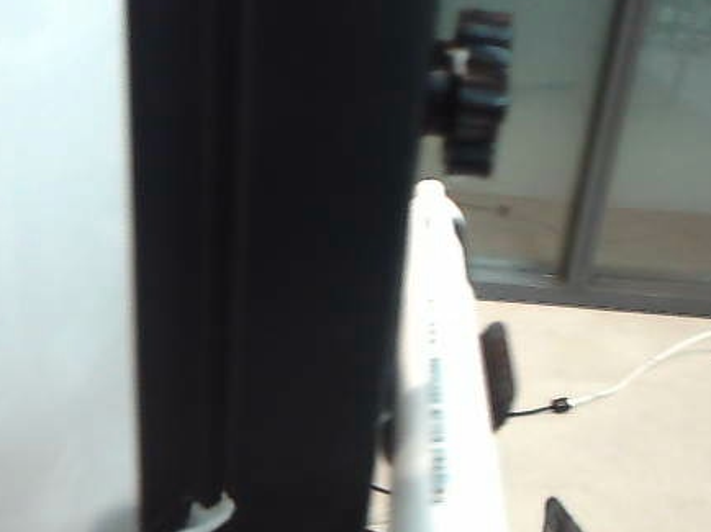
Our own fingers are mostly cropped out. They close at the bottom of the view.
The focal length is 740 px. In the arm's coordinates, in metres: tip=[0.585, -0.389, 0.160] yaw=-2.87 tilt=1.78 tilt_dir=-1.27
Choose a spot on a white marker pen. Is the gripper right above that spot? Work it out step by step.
White marker pen: at (444, 450)
Going straight down, the gripper lands at: (374, 508)
Gap right in the picture ≈ 0.008 m
Gap up in the picture ≈ 0.004 m
Picture right, in the arm's axes = (cos(yaw), sin(yaw)) = (cos(-2.87), sin(-2.87)) = (-0.963, -0.268)
Picture up, in the arm's axes = (-sin(yaw), cos(yaw)) = (0.268, -0.963)
Move = gap right * picture right + gap up * picture up = 0.008 * (-0.963, -0.268) + 0.004 * (0.268, -0.963) = (-0.007, -0.006) m
Target = tip + move = (0.585, -0.389) + (-0.007, -0.006) = (0.578, -0.395) m
Length of the move = sqrt((-0.007)^2 + (-0.006)^2) = 0.009 m
Lined up (within 0.02 m)? 0.009 < 0.02, so yes
